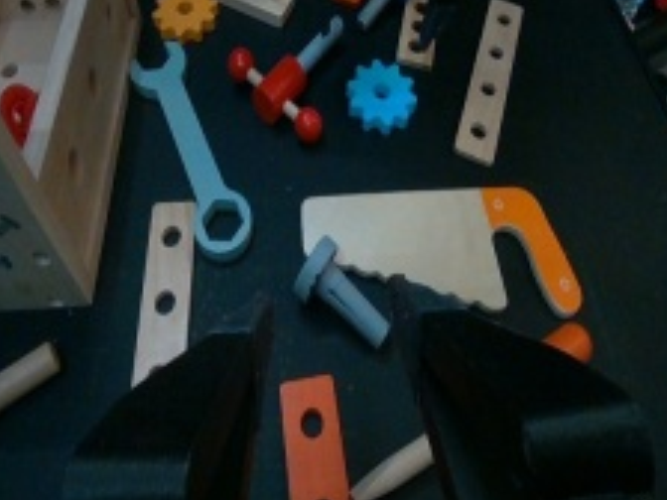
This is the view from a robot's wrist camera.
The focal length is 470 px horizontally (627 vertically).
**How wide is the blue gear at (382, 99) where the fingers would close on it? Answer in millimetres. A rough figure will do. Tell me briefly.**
I'd estimate 50 mm.

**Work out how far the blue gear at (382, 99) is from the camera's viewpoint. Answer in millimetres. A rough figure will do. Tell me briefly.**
369 mm or so.

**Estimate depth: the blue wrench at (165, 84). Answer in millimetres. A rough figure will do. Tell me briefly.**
Approximately 360 mm.

